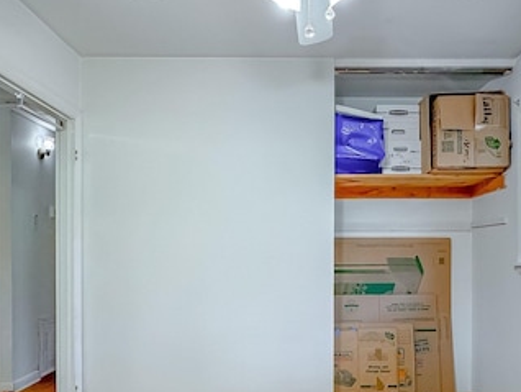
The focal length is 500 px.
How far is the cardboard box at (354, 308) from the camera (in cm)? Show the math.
Endpoints: (334, 309), (379, 309)
True size ≈ 33.5 cm
Size in pixels = 379 - 334 = 45 px
Distance from the camera = focal length × true size / size in pixels = 500 × 33.5 / 45 = 372.2 cm
